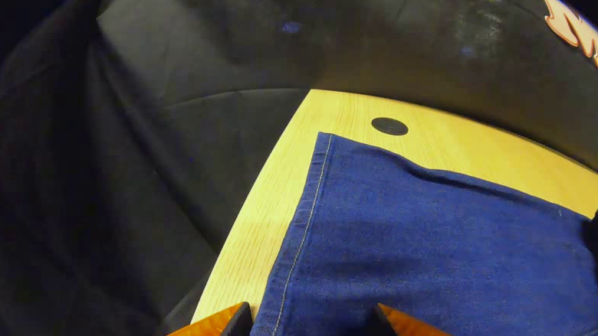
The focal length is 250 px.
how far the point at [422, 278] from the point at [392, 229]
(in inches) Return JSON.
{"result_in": 2}

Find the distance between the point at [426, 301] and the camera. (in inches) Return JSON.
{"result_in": 5}

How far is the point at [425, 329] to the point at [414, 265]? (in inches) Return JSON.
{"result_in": 3}

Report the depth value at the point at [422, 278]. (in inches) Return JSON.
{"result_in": 5}

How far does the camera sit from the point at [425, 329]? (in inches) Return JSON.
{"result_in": 3}

